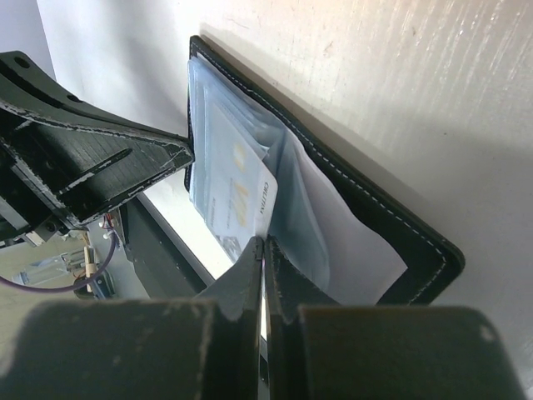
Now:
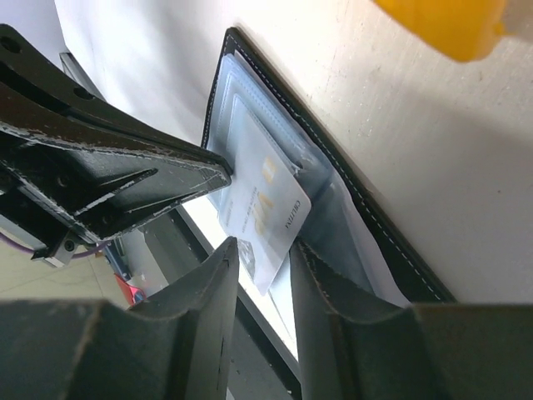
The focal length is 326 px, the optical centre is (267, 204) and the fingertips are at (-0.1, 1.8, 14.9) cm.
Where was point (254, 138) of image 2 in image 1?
[223, 127]
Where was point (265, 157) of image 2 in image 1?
[233, 143]
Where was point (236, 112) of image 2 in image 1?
[207, 104]
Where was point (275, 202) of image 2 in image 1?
[248, 189]
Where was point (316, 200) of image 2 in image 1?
[277, 172]
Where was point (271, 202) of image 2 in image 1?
[245, 190]
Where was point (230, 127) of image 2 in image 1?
[205, 122]
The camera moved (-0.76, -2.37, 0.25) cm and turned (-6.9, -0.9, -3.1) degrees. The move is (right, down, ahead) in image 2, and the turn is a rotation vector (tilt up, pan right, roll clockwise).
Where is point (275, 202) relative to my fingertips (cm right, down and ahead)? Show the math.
Match in image 1: (248, 189)
Lens distortion: small
Without the rotation = (248, 189) rotated by (6.9, 0.9, 3.1) degrees = (255, 148)
Disparity in y = 148 - 202 = -54 px
Pixels from centre = 148 - 204 = -56 px
Depth = (focal length × move down - pixels from centre × move ahead) / disparity = (326 × (-2.37) - (-56) × 0.25) / (-54) = (-772.62 - (-14)) / (-54) = -758.62 / (-54) = 14.0 cm
Right of the camera = (x - centre x) × depth / focal length = (275 - 267) × 14.0 / 326 = 0.3 cm
Down from the camera = (y - centre y) × depth / focal length = (202 - 204) × 14.0 / 326 = -0.1 cm
Offset = (right, down, depth) - fingertips = (0.3, -0.1, 14.0) - (-0.1, 1.8, 14.9) = (0.4, -1.9, -0.9) cm
Would closing now pinch that exact spot? no
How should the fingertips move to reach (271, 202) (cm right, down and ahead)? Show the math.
Match in image 1: (245, 190)
Lens distortion: small
Without the rotation = (245, 190) rotated by (6.9, 0.9, 3.1) degrees = (252, 149)
Disparity in y = 149 - 202 = -53 px
Pixels from centre = 149 - 204 = -55 px
Depth = (focal length × move down - pixels from centre × move ahead) / disparity = (326 × (-2.37) - (-55) × 0.25) / (-53) = (-772.62 - (-13.75)) / (-53) = -758.87 / (-53) = 14.3 cm
Right of the camera = (x - centre x) × depth / focal length = (271 - 267) × 14.3 / 326 = 0.2 cm
Down from the camera = (y - centre y) × depth / focal length = (202 - 204) × 14.3 / 326 = -0.1 cm
Offset = (right, down, depth) - fingertips = (0.2, -0.1, 14.3) - (-0.1, 1.8, 14.9) = (0.3, -1.9, -0.6) cm
Would closing now pinch that exact spot? maybe
